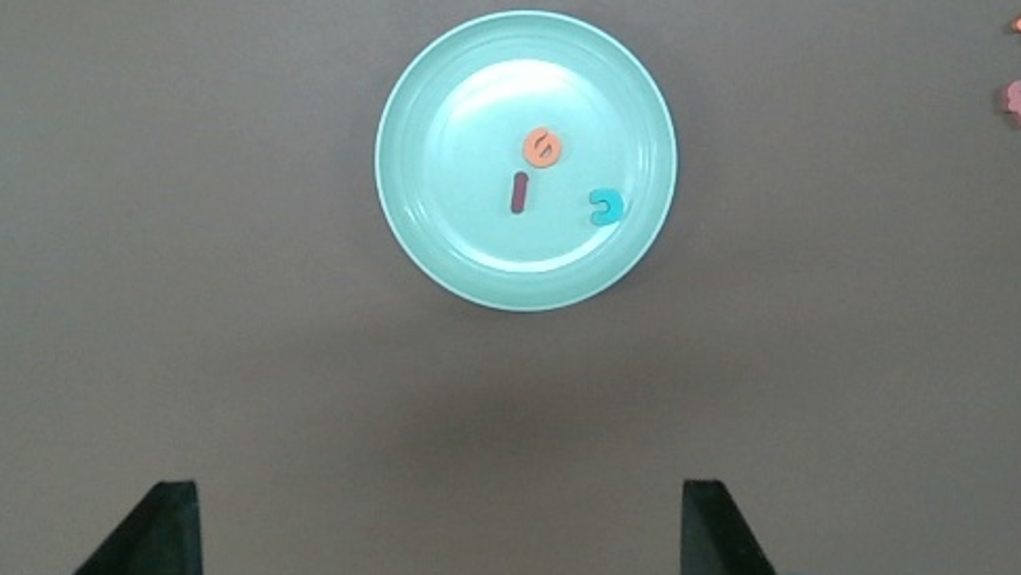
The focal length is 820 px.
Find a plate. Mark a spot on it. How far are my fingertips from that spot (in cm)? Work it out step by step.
Where the fingertips would meet: at (443, 498), depth ≈ 16.4 cm
Plate: at (527, 133), depth ≈ 55.2 cm
Ahead = object depth − fingertip depth = 55.2 − 16.4 = 38.8 cm
Right of the fingertips ≈ 3.2 cm
Down from the fingertips ≈ -10.0 cm
Distance = √(ahead² + right² + down²) = √(38.8² + 3.2² + (-10.0)²) = 40.2 cm
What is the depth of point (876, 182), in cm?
55.7
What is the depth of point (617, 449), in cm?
57.2
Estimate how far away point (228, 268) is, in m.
0.56
